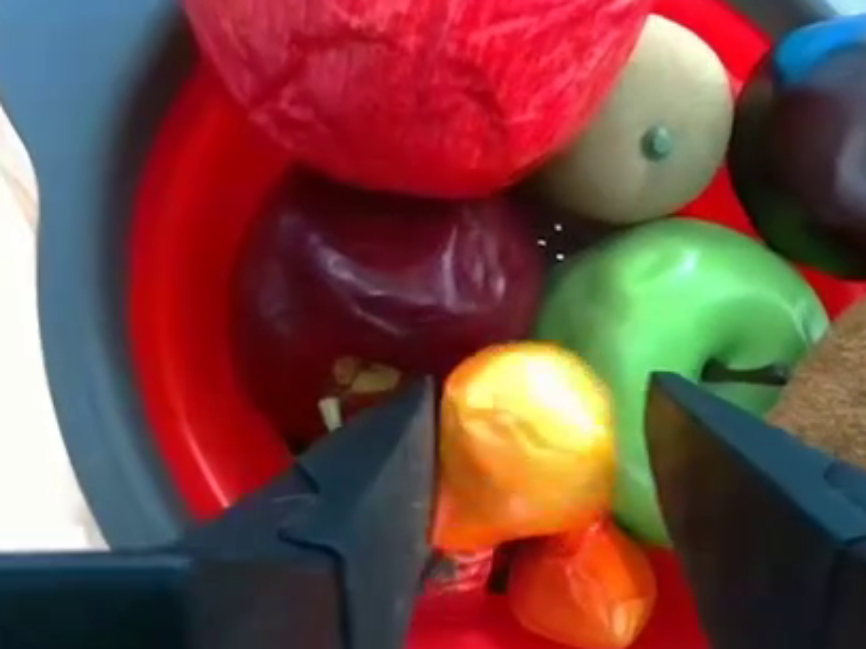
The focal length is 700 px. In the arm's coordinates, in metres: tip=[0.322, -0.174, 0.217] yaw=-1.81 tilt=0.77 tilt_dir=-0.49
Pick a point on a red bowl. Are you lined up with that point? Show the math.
Red bowl: pixel (216, 167)
Spot straight below the gripper: (550, 414)
Offset right in the image ≈ -0.062 m
Offset up in the image ≈ 0.052 m
Image right, in the arm's axes = (cos(yaw), sin(yaw)) = (cos(-1.81), sin(-1.81)) = (-0.237, -0.972)
Image up, in the arm's axes = (-sin(yaw), cos(yaw)) = (0.972, -0.237)
Move = offset right × image right + offset up × image up = -0.062 × (-0.237, -0.972) + 0.052 × (0.972, -0.237) = (0.065, 0.048) m
New position = tip + move = (0.322, -0.174) + (0.065, 0.048) = (0.387, -0.126) m
Distance to move = √(0.065² + 0.048²) = 0.081 m
Lined up (within 0.02 m)? 0.081 ≥ 0.02, so no
